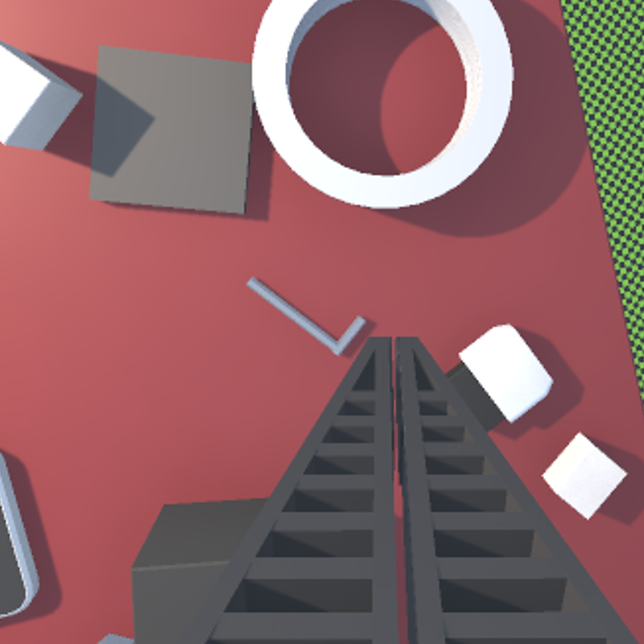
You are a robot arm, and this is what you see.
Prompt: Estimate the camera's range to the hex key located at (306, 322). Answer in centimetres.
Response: 24.8 centimetres

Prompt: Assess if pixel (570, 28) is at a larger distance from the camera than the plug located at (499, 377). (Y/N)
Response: Y

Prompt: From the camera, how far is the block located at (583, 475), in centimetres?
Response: 25.1 centimetres

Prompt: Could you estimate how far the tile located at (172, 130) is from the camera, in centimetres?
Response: 22.8 centimetres

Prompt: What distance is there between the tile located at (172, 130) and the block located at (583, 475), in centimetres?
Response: 22.8 centimetres

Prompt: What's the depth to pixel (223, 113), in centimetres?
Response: 22.7 centimetres

